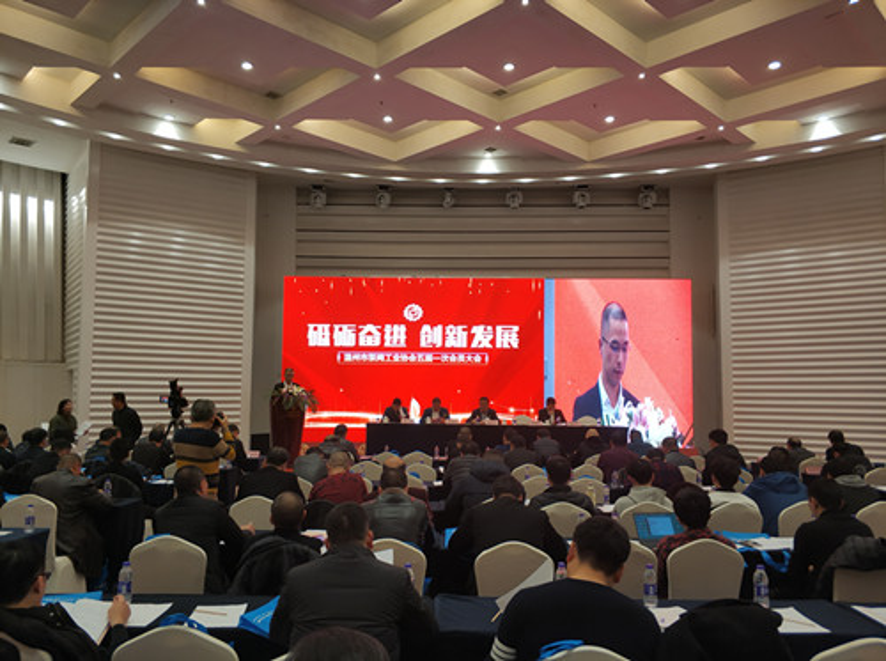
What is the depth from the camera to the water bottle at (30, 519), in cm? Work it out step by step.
Edges: (30, 504), (30, 530)
Physical span parallel to the image plane ≈ 19.7 cm
Apparent span = 530 - 504 = 26 px
Focal length ≈ 690 px
Depth = focal length * physical span / apparent span = 690 * 19.7 / 26 = 522.8 cm
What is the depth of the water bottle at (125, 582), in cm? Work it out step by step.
Edges: (126, 561), (125, 600)
Physical span parallel to the image plane ≈ 18.4 cm
Apparent span = sqrt((126 - 125)^2 + (600 - 561)^2) = 39 px
Depth = focal length * physical span / apparent span = 690 * 18.4 / 39 = 325.5 cm
